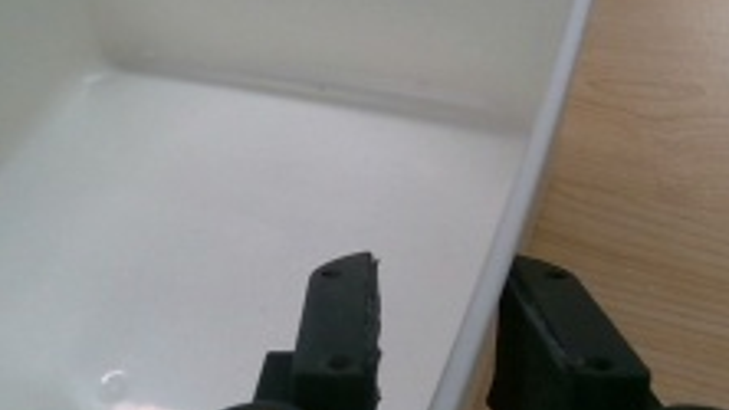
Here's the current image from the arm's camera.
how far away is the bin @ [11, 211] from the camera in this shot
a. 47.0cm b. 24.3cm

b. 24.3cm

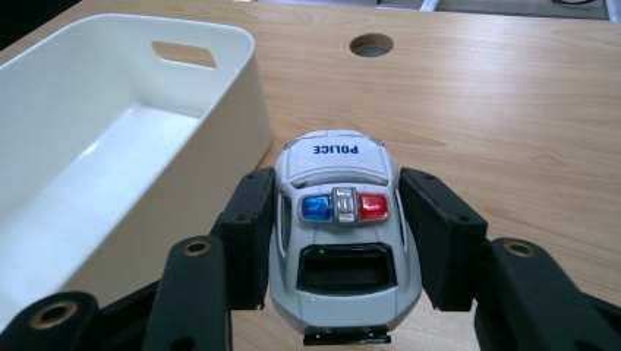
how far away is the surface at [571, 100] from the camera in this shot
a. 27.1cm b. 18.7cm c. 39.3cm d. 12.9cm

a. 27.1cm

